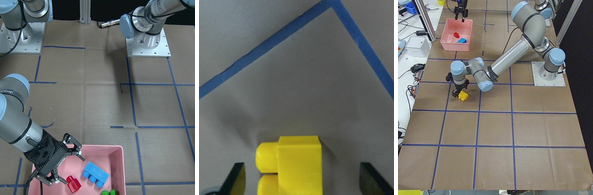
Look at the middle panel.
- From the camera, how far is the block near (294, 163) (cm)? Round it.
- About 16cm
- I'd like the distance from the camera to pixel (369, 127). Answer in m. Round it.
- About 0.19m
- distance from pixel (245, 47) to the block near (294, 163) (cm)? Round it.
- About 12cm
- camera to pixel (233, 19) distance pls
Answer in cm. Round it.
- About 18cm
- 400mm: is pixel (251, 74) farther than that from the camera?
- No
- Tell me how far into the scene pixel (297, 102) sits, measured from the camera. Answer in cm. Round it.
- About 18cm
